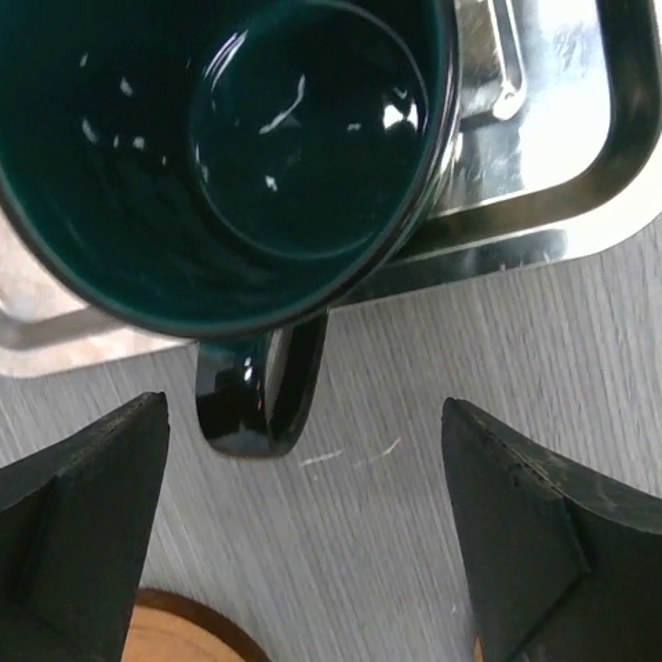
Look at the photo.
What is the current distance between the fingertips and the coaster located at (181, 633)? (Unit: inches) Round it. Looks like 6 in.
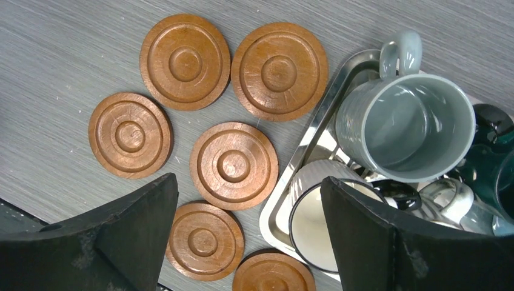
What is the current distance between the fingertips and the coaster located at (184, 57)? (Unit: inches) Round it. Looks like 8 in.
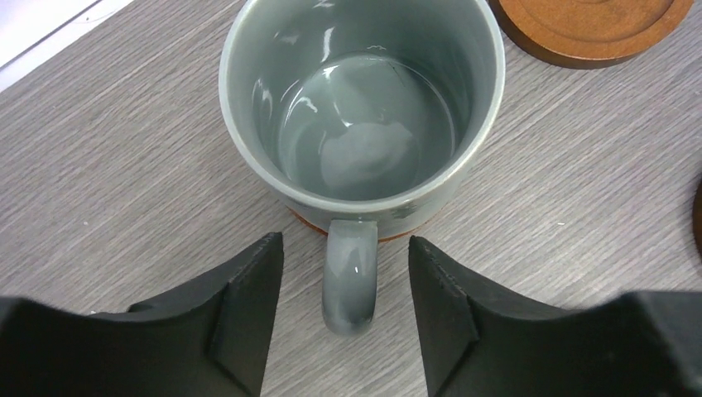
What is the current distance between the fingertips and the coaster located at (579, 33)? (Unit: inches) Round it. Looks like 7 in.
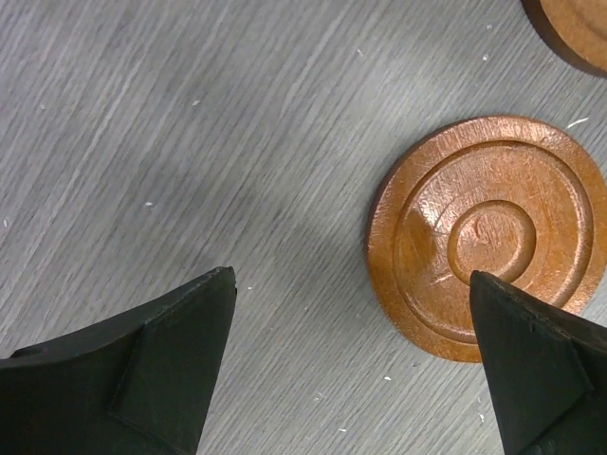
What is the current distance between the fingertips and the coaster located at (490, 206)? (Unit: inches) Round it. Looks like 3 in.
